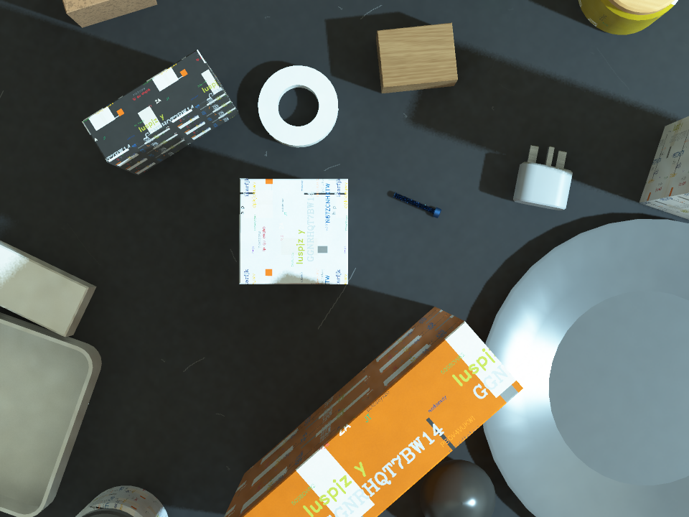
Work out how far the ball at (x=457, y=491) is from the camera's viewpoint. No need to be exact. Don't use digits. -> one hundred nineteen centimetres
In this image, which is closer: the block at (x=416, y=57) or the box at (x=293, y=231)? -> the box
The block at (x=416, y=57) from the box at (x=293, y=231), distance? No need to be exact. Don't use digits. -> twenty-two centimetres
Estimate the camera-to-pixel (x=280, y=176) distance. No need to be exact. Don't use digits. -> one hundred twenty-four centimetres
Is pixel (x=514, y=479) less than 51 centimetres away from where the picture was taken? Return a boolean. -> false
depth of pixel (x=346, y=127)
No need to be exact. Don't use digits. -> one hundred twenty-four centimetres
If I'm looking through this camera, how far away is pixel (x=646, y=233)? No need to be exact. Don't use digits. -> one hundred twenty-three centimetres
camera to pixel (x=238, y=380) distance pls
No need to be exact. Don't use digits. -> one hundred twenty-four centimetres
